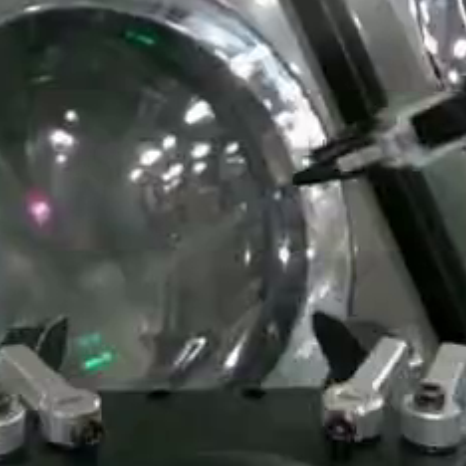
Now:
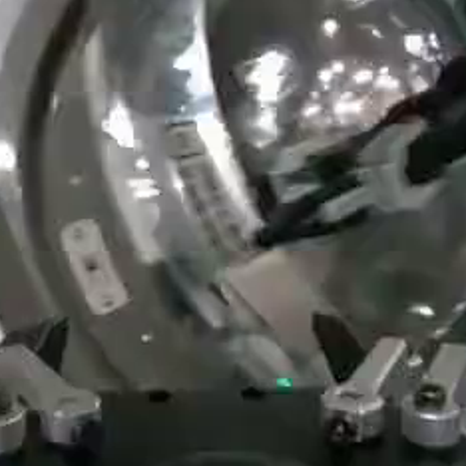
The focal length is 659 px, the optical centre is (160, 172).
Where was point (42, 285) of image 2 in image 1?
out of view
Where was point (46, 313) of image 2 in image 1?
out of view
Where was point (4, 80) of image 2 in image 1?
out of view
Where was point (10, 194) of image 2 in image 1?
out of view
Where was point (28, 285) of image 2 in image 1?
out of view
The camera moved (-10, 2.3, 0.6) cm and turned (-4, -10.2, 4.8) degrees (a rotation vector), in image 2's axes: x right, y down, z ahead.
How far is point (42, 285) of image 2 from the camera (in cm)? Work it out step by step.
Same point in image 1: out of view, so can't triangulate
Depth by eye ~ 61.6 cm
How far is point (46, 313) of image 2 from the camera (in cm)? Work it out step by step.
Same point in image 1: out of view, so can't triangulate
Depth by eye ~ 61.5 cm
